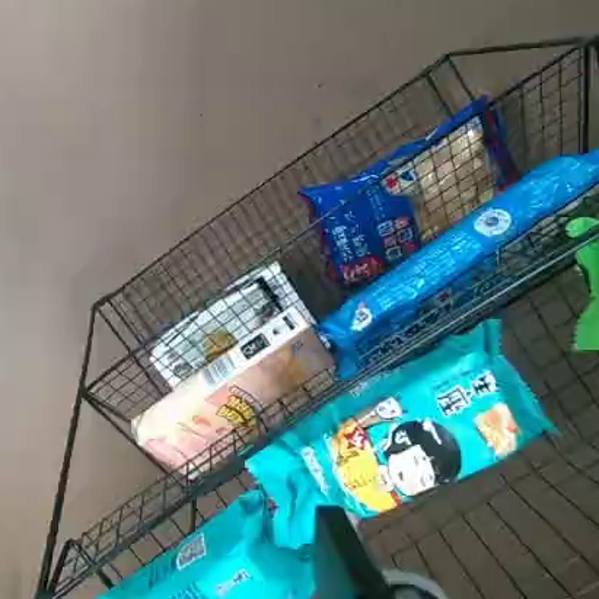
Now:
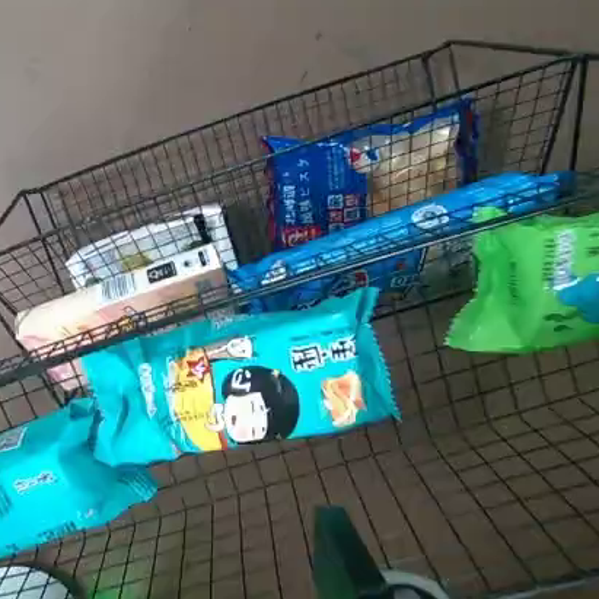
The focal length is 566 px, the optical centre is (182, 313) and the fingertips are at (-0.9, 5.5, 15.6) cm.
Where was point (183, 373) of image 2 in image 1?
[343, 446]
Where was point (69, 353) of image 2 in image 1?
[229, 457]
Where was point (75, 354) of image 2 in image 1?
[238, 458]
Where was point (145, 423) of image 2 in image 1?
[320, 501]
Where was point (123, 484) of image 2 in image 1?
[305, 563]
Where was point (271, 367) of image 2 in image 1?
[423, 419]
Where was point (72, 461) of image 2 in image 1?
[258, 554]
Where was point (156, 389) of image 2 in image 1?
[323, 468]
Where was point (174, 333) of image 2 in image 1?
[321, 412]
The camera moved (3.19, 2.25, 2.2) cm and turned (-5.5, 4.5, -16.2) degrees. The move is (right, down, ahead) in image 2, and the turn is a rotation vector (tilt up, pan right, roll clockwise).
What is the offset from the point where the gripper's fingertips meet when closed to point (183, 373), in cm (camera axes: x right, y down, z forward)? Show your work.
In image 1: (343, 446)
Lens distortion: small
Corrected for the turn = (343, 446) rotated by (5.5, -4.5, 16.2) degrees = (260, 421)
Parallax in x = 260 - 183 = 77 px
Pixels from centre = 260 - 182 = 78 px
Depth = (focal length * move right - pixels from centre * move ahead) / parallax = (566 * 3.19 - 78 * 2.2) / 77 = (1805.54 - 171.6) / 77 = 1633.94 / 77 = 21.2 cm
Right of the camera = (x - centre x) * depth / focal length = (183 - 182) * 21.2 / 566 = 0.0 cm
Down from the camera = (y - centre y) * depth / focal length = (373 - 313) * 21.2 / 566 = 2.2 cm
Offset = (right, down, depth) - fingertips = (0.0, 2.2, 21.2) - (-0.9, 5.5, 15.6) = (0.9, -3.3, 5.6) cm
Between the fingers? no
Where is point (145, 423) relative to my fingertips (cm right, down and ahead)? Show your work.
In image 1: (320, 501)
Lens distortion: small
Corrected for the turn = (320, 501) rotated by (5.5, -4.5, 16.2) degrees = (223, 464)
Parallax in x = 223 - 145 = 78 px
Pixels from centre = 223 - 182 = 41 px
Depth = (focal length * move right - pixels from centre * move ahead) / parallax = (566 * 3.19 - 41 * 2.2) / 78 = (1805.54 - 90.2) / 78 = 1715.34 / 78 = 22.0 cm
Right of the camera = (x - centre x) * depth / focal length = (145 - 182) * 22.0 / 566 = -1.4 cm
Down from the camera = (y - centre y) * depth / focal length = (423 - 313) * 22.0 / 566 = 4.3 cm
Offset = (right, down, depth) - fingertips = (-1.4, 4.3, 22.0) - (-0.9, 5.5, 15.6) = (-0.5, -1.2, 6.4) cm
Between the fingers? no
